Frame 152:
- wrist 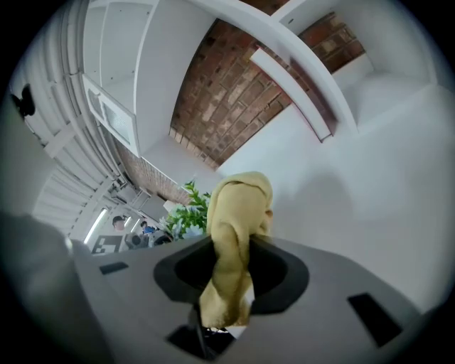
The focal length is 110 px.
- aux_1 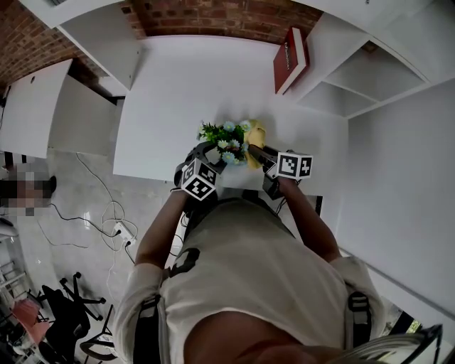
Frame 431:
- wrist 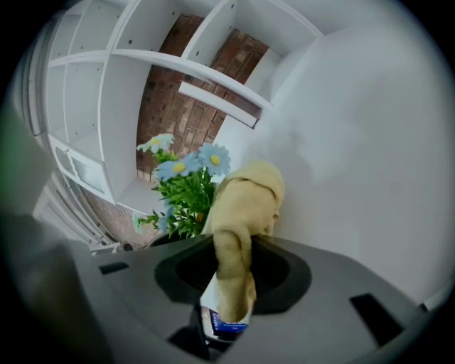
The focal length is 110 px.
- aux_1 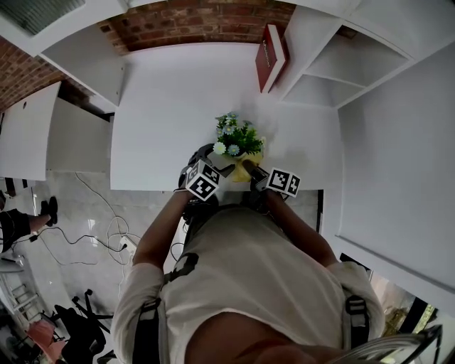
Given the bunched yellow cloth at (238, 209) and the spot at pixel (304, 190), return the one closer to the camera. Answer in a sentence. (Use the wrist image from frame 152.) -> Between the bunched yellow cloth at (238, 209) and the spot at pixel (304, 190), the one that comes first in depth is the bunched yellow cloth at (238, 209).
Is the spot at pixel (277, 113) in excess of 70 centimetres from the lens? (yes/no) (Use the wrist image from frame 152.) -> No.
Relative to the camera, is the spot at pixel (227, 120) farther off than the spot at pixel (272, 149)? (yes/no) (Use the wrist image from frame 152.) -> Yes.
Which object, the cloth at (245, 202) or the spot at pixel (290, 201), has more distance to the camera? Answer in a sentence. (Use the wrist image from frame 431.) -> Of the cloth at (245, 202) and the spot at pixel (290, 201), the camera is farther from the spot at pixel (290, 201).
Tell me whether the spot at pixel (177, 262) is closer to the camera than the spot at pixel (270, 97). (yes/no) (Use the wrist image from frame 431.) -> Yes.
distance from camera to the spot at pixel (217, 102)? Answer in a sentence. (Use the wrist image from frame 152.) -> Looking through the camera, the spot at pixel (217, 102) is about 46.9 centimetres away.
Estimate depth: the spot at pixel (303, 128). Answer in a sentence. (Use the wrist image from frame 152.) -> Along the camera's viewing axis, the spot at pixel (303, 128) is 27.3 centimetres out.
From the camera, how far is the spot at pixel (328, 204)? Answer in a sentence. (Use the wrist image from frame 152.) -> In camera coordinates, the spot at pixel (328, 204) has a depth of 13.8 centimetres.
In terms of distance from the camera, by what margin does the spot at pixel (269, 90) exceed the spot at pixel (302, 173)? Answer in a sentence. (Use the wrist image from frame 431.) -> How much farther the spot at pixel (269, 90) is than the spot at pixel (302, 173) from the camera: 12.6 centimetres.
